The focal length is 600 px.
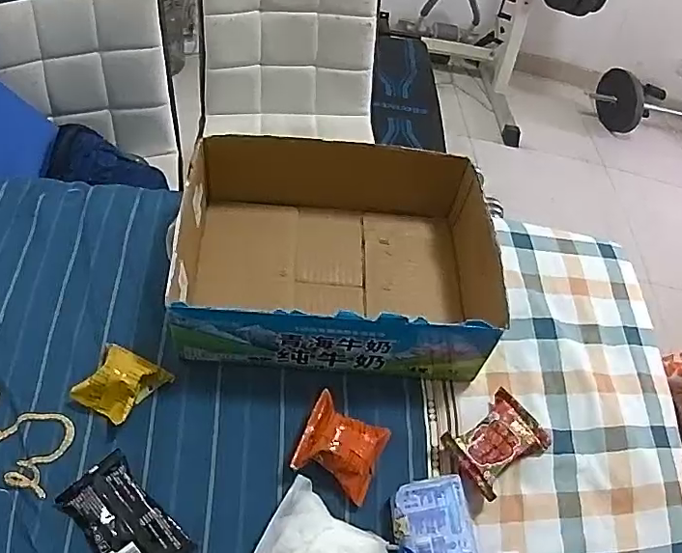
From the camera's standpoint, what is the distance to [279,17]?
1.229 meters

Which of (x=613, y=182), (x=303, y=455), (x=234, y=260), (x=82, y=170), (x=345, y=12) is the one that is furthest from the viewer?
(x=613, y=182)

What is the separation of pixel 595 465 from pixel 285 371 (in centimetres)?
36.7

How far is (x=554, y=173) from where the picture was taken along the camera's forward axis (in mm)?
2106

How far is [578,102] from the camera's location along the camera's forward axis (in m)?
2.492

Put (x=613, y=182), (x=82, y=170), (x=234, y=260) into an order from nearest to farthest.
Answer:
(x=234, y=260)
(x=82, y=170)
(x=613, y=182)

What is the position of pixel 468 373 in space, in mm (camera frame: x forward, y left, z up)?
(633, -140, -101)

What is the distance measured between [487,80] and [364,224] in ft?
6.169

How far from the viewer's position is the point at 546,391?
65.2cm

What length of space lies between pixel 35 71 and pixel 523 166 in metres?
1.639

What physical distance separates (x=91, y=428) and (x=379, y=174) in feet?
1.477

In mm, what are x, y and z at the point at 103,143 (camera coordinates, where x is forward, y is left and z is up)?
(1172, 488, 298)

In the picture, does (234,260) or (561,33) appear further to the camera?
(561,33)

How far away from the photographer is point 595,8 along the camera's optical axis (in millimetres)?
1814

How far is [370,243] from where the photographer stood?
745 mm

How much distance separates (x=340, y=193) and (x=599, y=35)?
2.238 m

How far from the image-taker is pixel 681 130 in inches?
101.82

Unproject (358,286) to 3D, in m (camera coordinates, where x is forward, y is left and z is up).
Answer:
(0.703, -0.021, -0.011)

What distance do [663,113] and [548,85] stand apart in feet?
2.217

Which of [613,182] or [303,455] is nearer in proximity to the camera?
[303,455]

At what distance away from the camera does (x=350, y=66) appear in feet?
4.349

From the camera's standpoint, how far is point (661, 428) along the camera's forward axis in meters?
0.639

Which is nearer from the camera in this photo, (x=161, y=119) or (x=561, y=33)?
(x=161, y=119)
